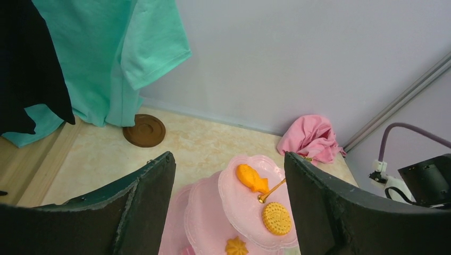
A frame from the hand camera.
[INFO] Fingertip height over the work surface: 382mm
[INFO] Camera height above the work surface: 490mm
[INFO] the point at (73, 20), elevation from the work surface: 261mm
